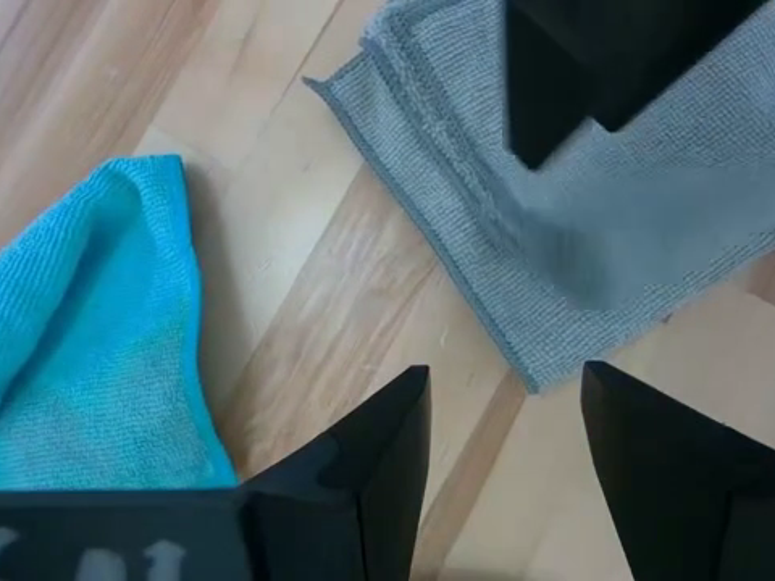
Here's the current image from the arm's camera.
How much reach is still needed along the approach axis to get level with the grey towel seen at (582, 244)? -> 0.089 metres
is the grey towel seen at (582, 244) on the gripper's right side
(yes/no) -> yes
